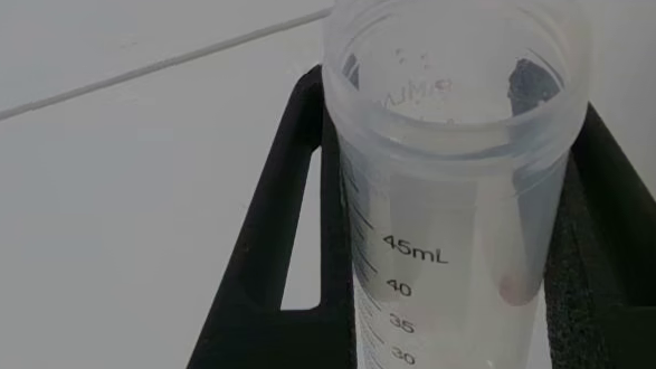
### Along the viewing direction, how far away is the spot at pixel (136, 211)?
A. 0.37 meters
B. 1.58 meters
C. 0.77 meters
A.

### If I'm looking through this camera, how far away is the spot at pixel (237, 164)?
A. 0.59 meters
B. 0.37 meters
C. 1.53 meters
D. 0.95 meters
B.

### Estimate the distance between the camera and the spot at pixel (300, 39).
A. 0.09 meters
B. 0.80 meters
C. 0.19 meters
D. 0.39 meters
D.

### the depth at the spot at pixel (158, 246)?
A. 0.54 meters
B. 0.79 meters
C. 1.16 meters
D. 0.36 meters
D.

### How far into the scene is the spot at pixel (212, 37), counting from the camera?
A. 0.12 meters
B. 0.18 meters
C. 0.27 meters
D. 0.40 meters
D.

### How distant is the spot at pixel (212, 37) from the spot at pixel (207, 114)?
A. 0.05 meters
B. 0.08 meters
A.

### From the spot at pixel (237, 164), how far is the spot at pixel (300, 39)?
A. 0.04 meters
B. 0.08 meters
B.

